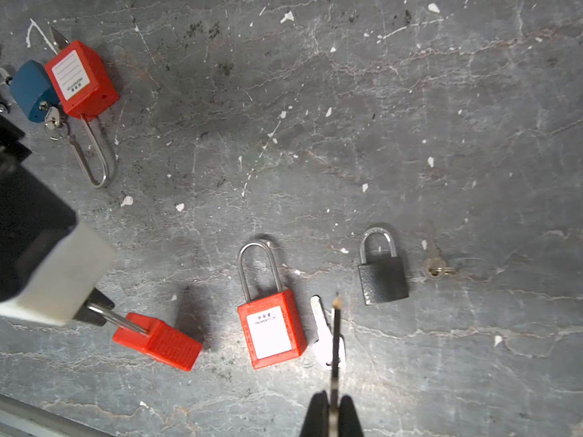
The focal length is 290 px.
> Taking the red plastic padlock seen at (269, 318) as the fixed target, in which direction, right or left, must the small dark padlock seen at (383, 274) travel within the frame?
left
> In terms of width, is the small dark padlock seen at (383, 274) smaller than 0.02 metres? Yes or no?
no
